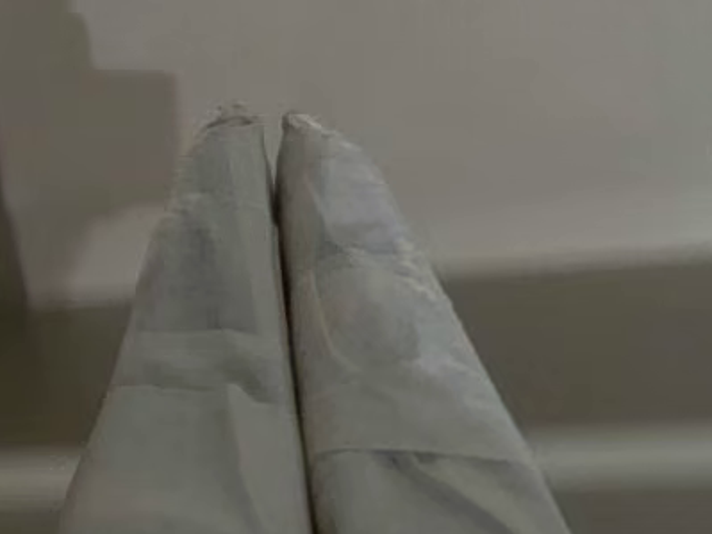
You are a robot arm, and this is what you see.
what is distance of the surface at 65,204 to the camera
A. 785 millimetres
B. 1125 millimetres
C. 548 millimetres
C
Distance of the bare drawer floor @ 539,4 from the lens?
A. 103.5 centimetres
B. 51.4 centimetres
B
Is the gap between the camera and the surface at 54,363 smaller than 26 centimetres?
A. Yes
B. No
B
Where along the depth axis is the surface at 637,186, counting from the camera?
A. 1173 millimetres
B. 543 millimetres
B
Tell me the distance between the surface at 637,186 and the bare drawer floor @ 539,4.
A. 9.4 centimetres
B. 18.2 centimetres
A
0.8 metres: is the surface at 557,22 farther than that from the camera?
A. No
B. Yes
A
